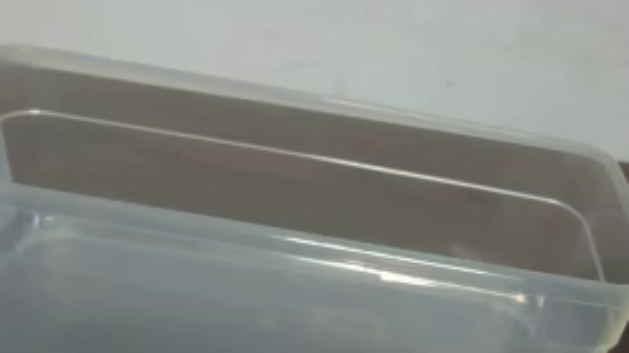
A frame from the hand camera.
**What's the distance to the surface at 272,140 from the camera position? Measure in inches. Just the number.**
14.9

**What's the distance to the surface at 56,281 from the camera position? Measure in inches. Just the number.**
11.1

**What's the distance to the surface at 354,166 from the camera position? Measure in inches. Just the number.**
14.8

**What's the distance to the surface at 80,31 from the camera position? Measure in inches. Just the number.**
23.7

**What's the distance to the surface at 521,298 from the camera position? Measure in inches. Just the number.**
9.9

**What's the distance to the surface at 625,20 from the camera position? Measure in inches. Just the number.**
21.1

